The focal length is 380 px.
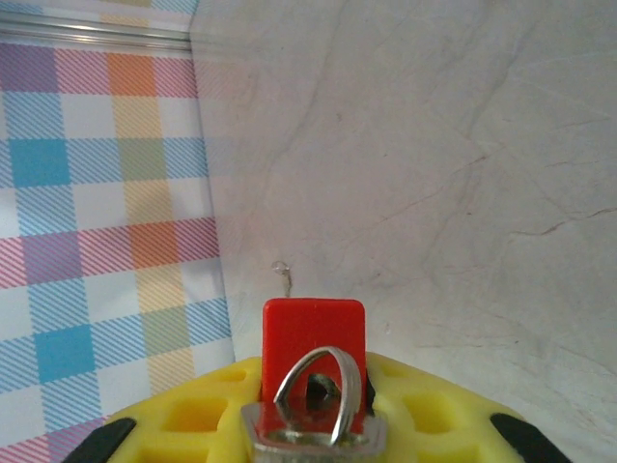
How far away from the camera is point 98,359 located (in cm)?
69.4

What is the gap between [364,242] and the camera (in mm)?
326

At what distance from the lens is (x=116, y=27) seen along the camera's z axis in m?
0.730

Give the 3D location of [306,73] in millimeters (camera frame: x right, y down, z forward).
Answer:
(-2, -157, 378)

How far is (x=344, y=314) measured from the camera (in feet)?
0.255

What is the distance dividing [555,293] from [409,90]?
0.155m

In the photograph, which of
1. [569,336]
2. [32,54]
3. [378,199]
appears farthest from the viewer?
[32,54]

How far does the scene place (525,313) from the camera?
204 millimetres

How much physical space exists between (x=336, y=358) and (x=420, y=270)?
21.0cm

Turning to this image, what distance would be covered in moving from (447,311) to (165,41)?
31.50 inches

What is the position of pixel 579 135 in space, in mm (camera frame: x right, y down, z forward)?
(123, -43, 171)

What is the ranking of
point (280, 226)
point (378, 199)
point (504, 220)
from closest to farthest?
1. point (504, 220)
2. point (378, 199)
3. point (280, 226)

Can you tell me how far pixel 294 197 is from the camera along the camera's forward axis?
1.434 feet

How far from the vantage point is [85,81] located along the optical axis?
0.726m

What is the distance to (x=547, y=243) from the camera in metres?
0.189

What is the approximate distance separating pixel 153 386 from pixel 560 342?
736 millimetres

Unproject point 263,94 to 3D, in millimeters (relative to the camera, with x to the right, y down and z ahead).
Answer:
(-57, -173, 478)

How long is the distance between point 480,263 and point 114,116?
754 millimetres

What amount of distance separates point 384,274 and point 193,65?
0.730 m

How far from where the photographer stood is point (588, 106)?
0.547 feet

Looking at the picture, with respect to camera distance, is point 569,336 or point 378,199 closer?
point 569,336

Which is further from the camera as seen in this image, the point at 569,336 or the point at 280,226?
the point at 280,226

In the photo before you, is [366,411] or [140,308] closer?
[366,411]
